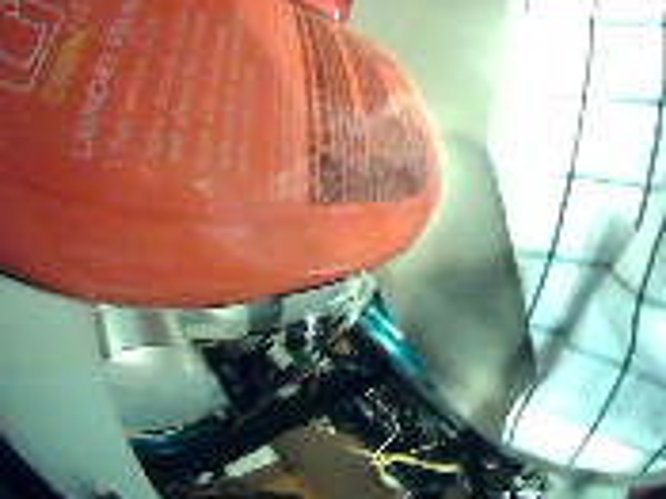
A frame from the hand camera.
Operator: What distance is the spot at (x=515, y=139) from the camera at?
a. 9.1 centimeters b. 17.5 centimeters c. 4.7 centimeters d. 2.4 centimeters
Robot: b
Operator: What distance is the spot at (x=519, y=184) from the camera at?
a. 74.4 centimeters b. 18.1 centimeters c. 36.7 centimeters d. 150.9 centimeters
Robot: b
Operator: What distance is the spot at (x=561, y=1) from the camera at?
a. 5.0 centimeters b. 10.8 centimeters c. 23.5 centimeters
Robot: b
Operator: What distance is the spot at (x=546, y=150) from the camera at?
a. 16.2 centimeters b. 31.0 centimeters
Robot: a
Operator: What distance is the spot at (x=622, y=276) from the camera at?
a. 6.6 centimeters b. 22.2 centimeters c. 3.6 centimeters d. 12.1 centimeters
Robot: d
